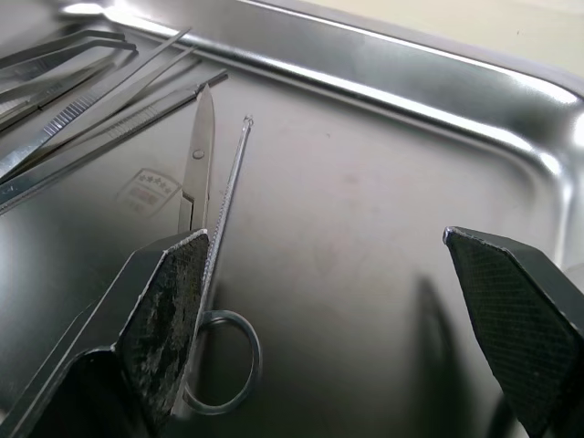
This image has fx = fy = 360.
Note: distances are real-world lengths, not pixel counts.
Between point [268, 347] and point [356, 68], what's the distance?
11.5 cm.
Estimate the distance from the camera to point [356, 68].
14.9 cm.
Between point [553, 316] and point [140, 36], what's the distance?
20.3 cm.
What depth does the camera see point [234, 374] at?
9.4 cm.
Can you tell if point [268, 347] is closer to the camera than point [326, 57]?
Yep.
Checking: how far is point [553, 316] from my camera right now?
6.0 cm.
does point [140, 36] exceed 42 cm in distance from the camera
Nope.
